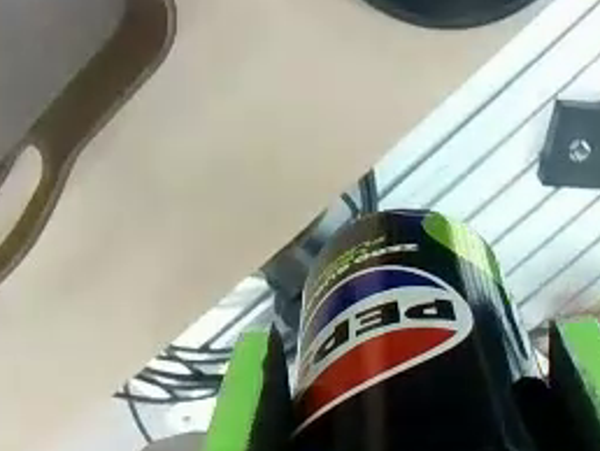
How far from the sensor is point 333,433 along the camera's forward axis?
120mm

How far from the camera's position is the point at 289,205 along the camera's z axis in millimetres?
400

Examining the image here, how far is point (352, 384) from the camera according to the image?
0.127 meters

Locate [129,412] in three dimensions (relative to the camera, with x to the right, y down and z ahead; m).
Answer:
(-0.128, 0.140, 0.610)

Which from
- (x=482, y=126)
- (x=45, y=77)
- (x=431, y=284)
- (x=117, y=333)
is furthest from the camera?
(x=482, y=126)

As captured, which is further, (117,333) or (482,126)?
(482,126)

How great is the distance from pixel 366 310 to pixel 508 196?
1.498 feet

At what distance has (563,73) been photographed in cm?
53.5

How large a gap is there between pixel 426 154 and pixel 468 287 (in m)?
0.417

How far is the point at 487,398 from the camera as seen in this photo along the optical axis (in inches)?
4.67

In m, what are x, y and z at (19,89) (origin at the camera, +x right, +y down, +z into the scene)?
(-0.125, -0.058, 0.356)

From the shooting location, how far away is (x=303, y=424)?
0.433 feet

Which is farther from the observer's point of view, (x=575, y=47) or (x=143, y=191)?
(x=575, y=47)

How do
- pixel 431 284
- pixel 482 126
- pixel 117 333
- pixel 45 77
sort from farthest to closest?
pixel 482 126
pixel 117 333
pixel 45 77
pixel 431 284

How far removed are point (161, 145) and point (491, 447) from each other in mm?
292

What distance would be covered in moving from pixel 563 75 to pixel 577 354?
1.474ft

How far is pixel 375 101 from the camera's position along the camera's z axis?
37.5 cm

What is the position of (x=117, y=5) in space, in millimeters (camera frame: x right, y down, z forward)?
(-78, -91, 340)

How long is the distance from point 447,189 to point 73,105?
0.298 metres

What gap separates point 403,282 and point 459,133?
41.9 centimetres

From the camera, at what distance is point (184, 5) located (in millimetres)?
345

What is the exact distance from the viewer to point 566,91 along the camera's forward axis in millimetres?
543

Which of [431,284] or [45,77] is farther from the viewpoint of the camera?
[45,77]
